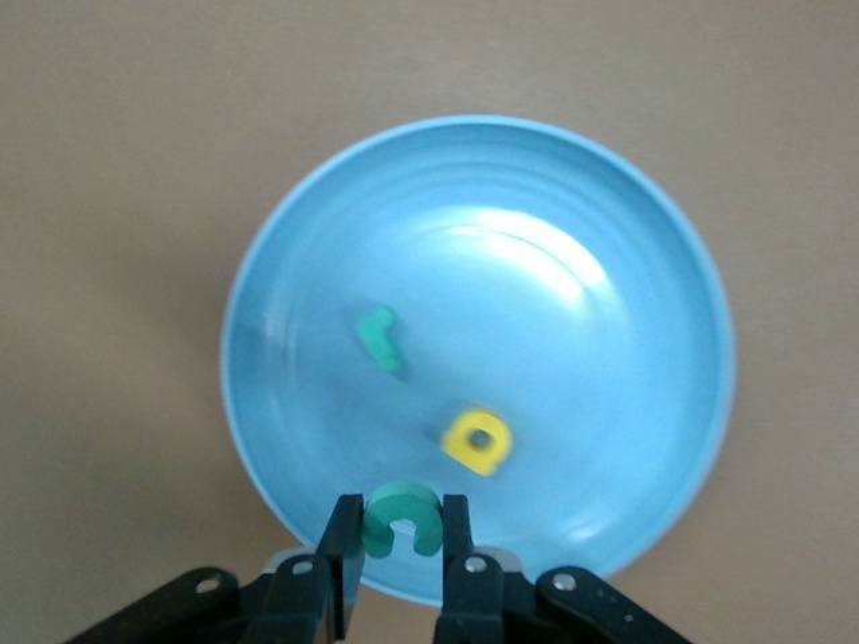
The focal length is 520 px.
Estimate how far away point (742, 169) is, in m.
0.210
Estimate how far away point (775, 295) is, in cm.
21.8
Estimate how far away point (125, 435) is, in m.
0.239
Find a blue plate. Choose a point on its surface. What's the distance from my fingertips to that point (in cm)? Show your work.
Where the fingertips would meet: pixel (400, 524), depth ≈ 16.4 cm
Blue plate: pixel (565, 337), depth ≈ 21.8 cm
Forward = object depth − fingertip depth = 21.8 − 16.4 = 5.4 cm
Right of the fingertips ≈ 6.6 cm
Down from the fingertips ≈ -5.8 cm
Straight-line distance = √(forward² + right² + down²) = √(5.4² + 6.6² + (-5.8)²) = 10.3 cm
